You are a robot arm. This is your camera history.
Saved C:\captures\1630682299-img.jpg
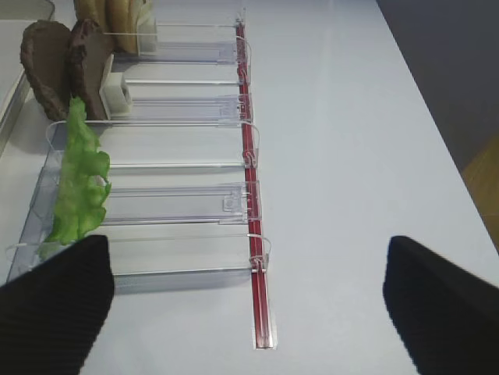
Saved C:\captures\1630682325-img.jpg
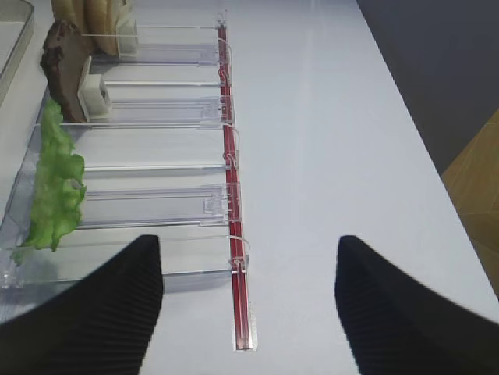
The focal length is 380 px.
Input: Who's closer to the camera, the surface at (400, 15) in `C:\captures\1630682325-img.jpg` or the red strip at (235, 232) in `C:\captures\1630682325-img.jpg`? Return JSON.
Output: {"result": "red strip at (235, 232) in `C:\\captures\\1630682325-img.jpg`"}
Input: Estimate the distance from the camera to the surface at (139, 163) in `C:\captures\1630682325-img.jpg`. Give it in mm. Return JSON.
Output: {"result_mm": 356}
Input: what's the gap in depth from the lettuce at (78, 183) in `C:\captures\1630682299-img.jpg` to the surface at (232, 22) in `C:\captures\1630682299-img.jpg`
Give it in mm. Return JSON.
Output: {"result_mm": 252}
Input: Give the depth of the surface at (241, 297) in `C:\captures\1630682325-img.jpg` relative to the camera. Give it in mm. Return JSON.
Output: {"result_mm": 288}
